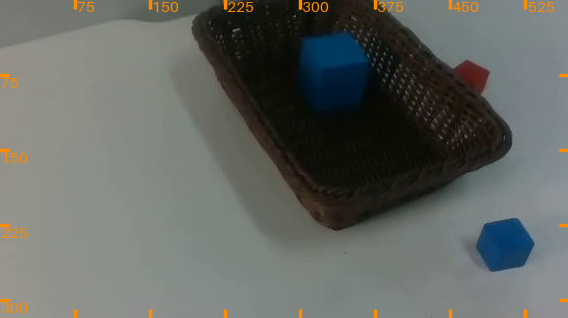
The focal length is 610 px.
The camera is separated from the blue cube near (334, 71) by 56.2 centimetres.
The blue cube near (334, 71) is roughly 7.0 centimetres across.
